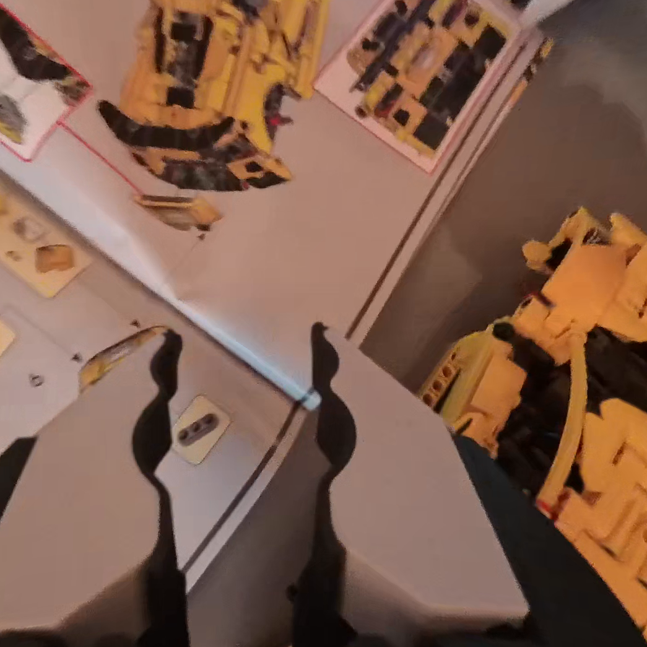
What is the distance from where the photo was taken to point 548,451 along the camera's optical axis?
19.3 cm

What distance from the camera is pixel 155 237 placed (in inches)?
7.14

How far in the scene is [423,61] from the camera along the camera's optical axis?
0.278 meters

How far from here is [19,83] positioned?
17.0 cm

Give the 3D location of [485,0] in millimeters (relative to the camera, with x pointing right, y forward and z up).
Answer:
(81, 307, 169)

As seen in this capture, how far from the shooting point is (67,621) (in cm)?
5.4

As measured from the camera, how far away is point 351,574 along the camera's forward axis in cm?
6.7

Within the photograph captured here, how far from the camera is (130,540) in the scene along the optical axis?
0.066 meters

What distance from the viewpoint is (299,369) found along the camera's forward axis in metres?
0.190

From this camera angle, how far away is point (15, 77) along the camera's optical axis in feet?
0.557
